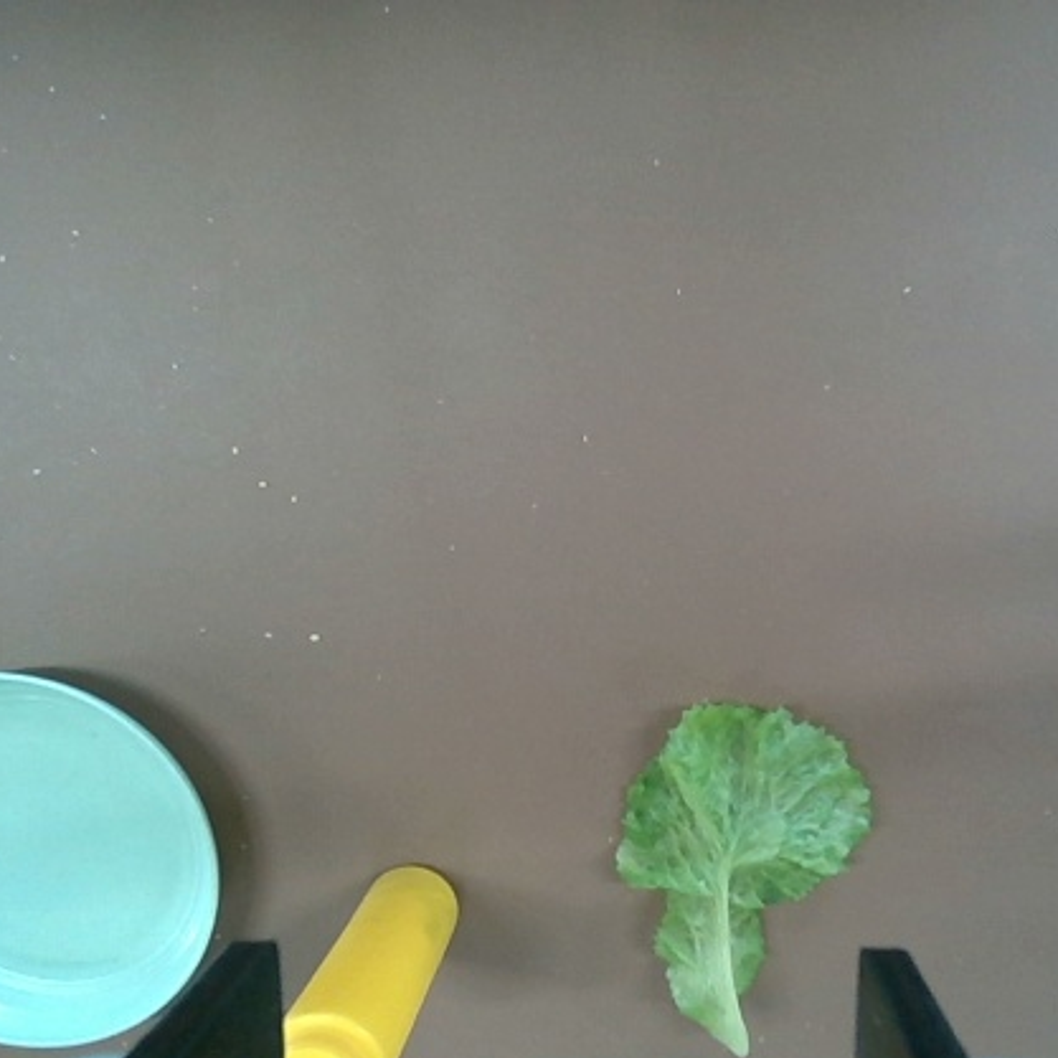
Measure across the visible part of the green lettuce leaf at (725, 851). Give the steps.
True size ≈ 13.7 cm
Opposite edges: (665, 962), (796, 722)
Apparent size = √((796 - 665)² + (962 - 722)²) = 273 px
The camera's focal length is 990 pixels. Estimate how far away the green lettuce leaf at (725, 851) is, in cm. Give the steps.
Distance = focal length · true size / apparent size = 990 · 13.7 / 273 = 49.7 cm
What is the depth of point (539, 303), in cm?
44.3
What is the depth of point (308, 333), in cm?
44.8
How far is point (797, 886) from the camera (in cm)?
48.8
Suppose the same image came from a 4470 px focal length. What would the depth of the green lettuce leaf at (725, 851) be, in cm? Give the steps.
Distance = focal length · true size / apparent size = 4470 · 13.7 / 273 = 224.3 cm
